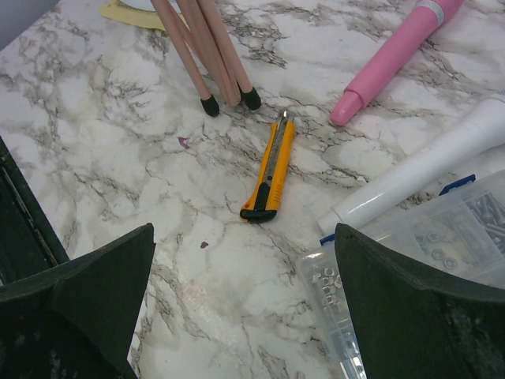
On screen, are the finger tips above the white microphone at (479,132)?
No.
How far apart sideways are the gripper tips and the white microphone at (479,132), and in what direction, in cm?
Approximately 21.3 cm to the right.
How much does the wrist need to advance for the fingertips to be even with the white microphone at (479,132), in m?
0.140 m along the approach axis.
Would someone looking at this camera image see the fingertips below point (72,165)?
Yes.
